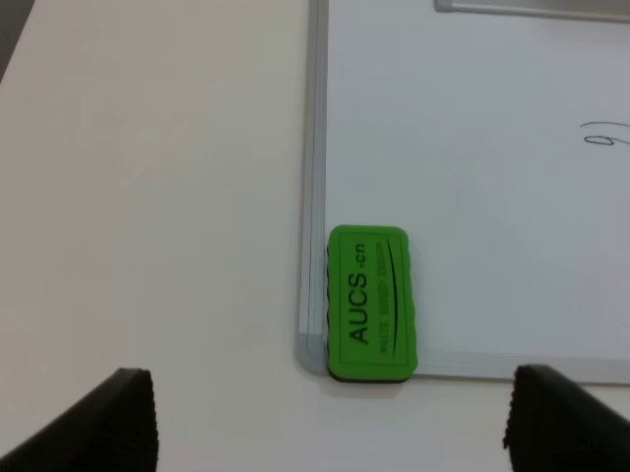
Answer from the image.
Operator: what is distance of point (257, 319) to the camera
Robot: 397 millimeters
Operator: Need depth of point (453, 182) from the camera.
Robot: 455 millimeters
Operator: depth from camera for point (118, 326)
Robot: 386 millimeters
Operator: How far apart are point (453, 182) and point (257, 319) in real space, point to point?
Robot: 182 millimeters
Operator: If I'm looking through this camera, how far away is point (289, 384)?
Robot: 382 millimeters
